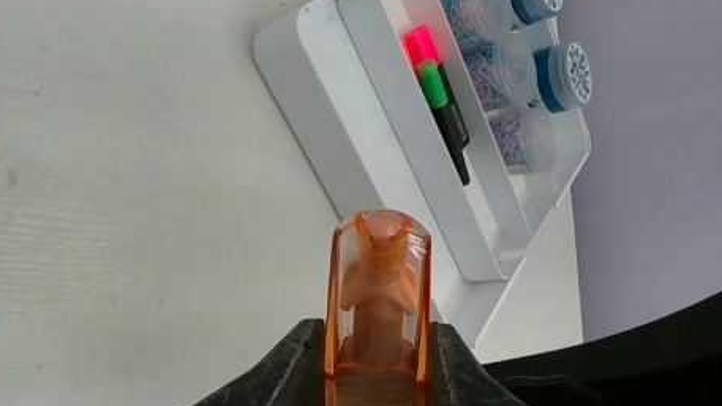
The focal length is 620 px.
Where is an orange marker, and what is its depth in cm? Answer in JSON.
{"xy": [378, 283], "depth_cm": 12.8}
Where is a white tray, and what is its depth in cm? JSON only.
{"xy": [334, 63], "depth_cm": 43.4}
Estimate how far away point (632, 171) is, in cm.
75.7
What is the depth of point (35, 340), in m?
0.272
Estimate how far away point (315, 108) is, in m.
0.380
